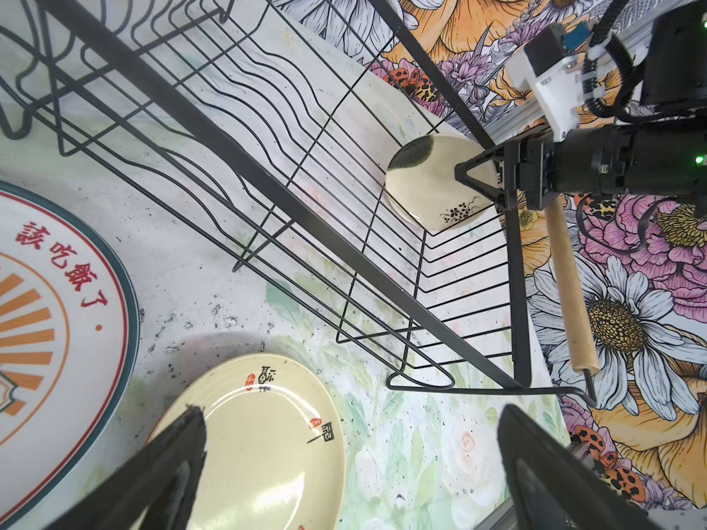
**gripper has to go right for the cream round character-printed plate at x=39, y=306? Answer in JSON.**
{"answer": false}

